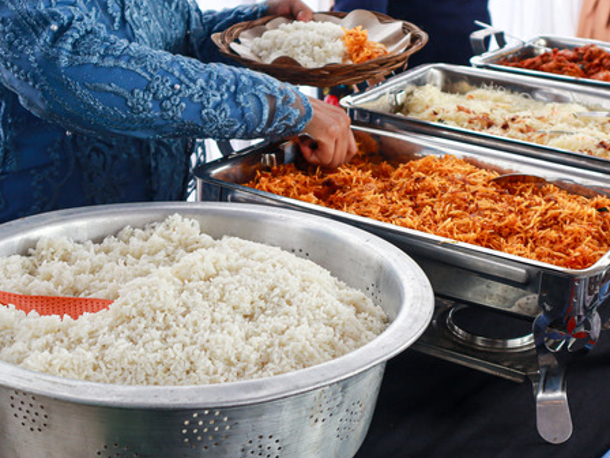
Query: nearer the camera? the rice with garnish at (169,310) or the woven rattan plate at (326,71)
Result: Should be the rice with garnish.
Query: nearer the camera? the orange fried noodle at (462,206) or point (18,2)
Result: Should be point (18,2).
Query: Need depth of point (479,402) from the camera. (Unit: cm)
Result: It's 140.1 cm away.
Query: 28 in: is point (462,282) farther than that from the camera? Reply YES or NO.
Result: YES.
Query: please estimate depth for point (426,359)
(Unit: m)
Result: Depth: 1.478 m.
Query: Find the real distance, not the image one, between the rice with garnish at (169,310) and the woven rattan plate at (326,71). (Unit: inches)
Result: My estimate is 18.2 in.
